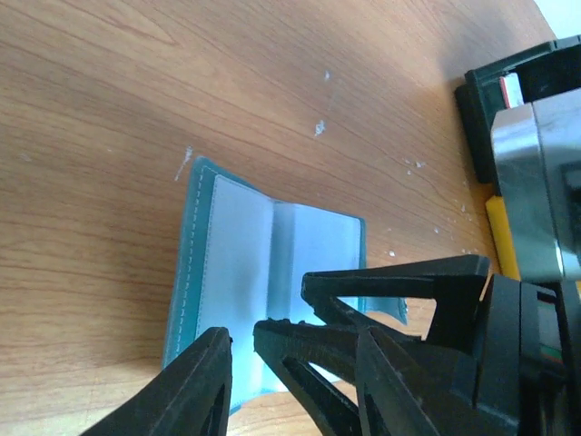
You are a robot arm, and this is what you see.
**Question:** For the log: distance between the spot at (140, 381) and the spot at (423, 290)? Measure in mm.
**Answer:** 124 mm

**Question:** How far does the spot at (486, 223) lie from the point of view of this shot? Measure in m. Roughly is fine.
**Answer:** 0.37 m

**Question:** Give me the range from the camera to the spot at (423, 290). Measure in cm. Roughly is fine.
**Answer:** 14 cm

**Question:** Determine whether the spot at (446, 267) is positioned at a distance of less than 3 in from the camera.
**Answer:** no

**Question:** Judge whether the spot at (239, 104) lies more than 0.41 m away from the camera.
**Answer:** no

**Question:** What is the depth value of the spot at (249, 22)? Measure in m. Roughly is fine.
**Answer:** 0.20 m

